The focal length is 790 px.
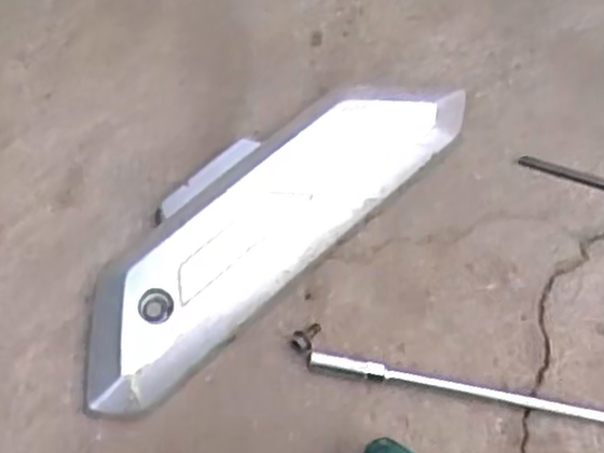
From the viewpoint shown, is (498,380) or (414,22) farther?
(414,22)

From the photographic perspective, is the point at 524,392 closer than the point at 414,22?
Yes

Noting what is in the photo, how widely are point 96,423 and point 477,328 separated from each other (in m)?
0.258

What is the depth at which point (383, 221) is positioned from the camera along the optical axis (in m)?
0.548

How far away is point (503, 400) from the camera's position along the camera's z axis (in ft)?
1.711

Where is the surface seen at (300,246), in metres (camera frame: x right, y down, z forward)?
(-0.001, 0.013, 0.521)

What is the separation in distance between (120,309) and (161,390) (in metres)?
0.058

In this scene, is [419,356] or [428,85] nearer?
[419,356]

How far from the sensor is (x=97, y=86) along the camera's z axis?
22.47 inches

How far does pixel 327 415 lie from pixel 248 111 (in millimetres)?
222

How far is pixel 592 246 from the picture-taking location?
0.553 metres

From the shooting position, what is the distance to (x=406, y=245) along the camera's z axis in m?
0.546

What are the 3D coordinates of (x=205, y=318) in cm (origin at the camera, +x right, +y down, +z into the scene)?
(-6.2, 5.9, 50.0)

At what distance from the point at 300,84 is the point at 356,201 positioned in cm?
10.4

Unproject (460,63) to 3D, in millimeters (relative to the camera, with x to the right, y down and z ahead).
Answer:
(118, -122, 591)

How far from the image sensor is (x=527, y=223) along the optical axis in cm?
55.6

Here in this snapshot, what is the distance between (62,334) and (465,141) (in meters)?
0.311

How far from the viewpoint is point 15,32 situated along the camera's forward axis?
22.51 inches

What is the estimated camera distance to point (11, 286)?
521mm

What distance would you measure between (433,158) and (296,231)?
11.5 cm

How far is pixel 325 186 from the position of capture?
523 mm
